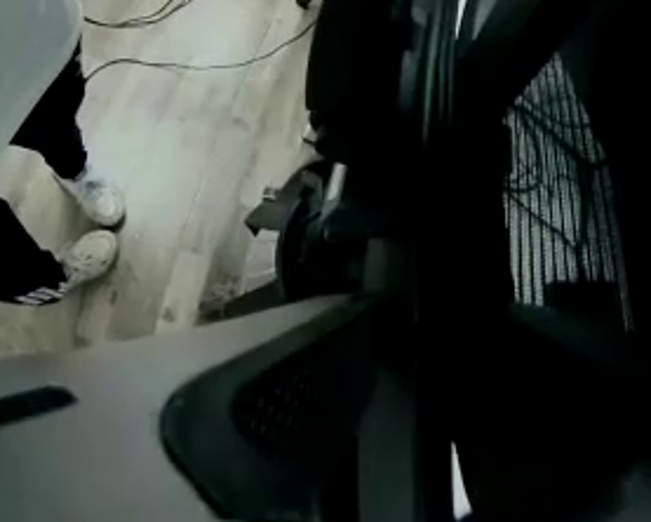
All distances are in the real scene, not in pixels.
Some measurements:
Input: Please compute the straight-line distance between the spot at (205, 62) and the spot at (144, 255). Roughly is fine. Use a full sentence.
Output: Measured in 3D, the distance from the spot at (205, 62) to the spot at (144, 255) is 25 inches.
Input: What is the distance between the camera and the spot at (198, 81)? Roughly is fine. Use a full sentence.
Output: Measured from the camera, the spot at (198, 81) is 41 inches away.
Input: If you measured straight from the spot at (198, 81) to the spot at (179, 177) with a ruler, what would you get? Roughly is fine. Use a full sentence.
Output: Going straight from the spot at (198, 81) to the spot at (179, 177) covers 13 inches.
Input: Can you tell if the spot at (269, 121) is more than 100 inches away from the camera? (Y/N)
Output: N
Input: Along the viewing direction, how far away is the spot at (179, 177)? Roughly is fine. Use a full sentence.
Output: Judging by eye, the spot at (179, 177) is 40 inches from the camera.
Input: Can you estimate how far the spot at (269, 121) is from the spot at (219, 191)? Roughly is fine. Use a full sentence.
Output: Going straight from the spot at (219, 191) to the spot at (269, 121) covers 11 inches.
